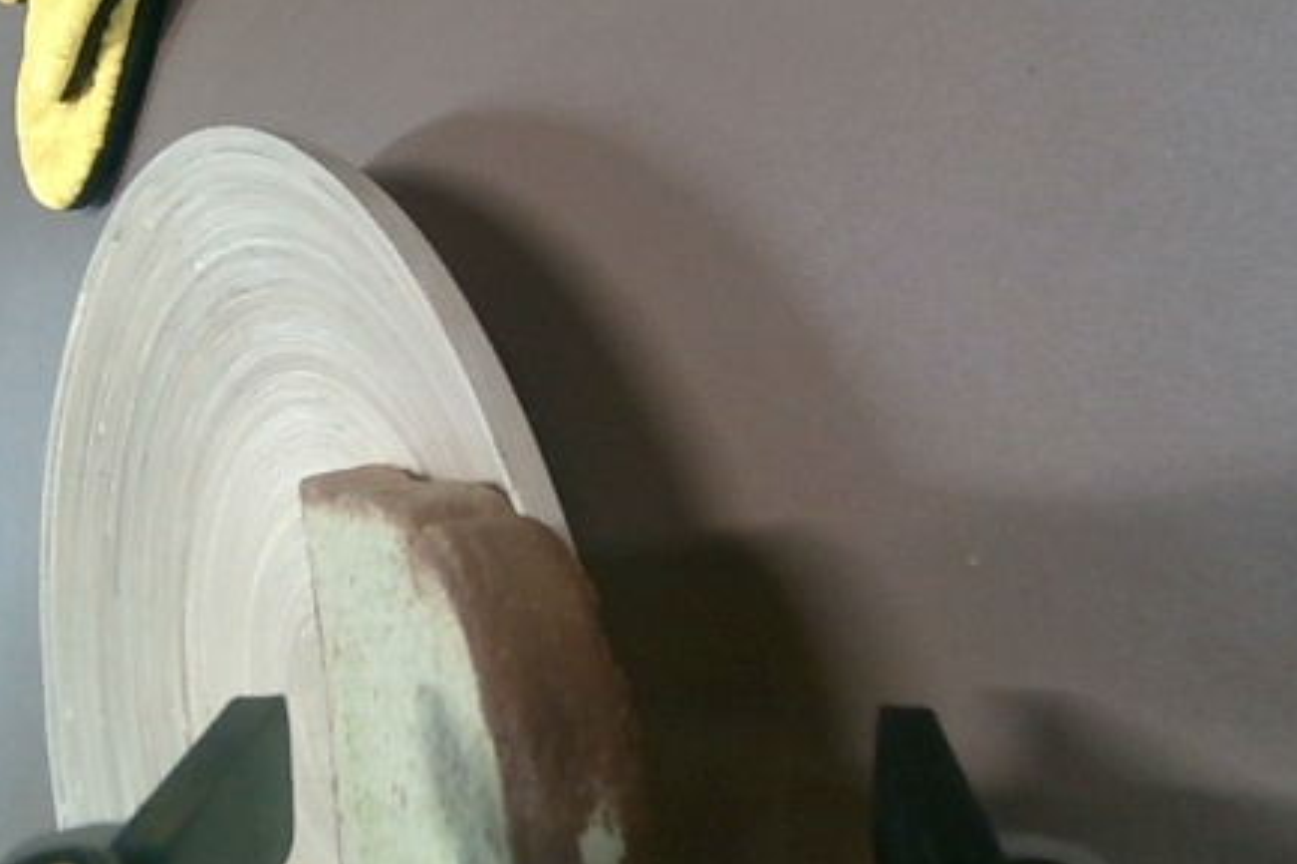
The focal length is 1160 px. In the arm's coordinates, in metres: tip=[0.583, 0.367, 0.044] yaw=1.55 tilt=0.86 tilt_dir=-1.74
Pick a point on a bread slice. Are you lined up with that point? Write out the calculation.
Bread slice: pixel (467, 757)
Spot straight below the gripper: (591, 751)
Gap right in the image ≈ -0.001 m
Gap up in the image ≈ 0.004 m
Image right, in the arm's axes = (cos(yaw), sin(yaw)) = (cos(1.55), sin(1.55)) = (0.021, 1.000)
Image up, in the arm's axes = (-sin(yaw), cos(yaw)) = (-1.000, 0.021)
Move = gap right * image right + gap up * image up = -0.001 * (0.021, 1.000) + 0.004 * (-1.000, 0.021) = (-0.004, -0.001) m
Goal = tip + move = (0.583, 0.367) + (-0.004, -0.001) = (0.579, 0.366) m
Length of the move = sqrt((-0.004)^2 + (-0.001)^2) = 0.004 m
Lined up (within 0.02 m)? 0.004 < 0.02, so yes
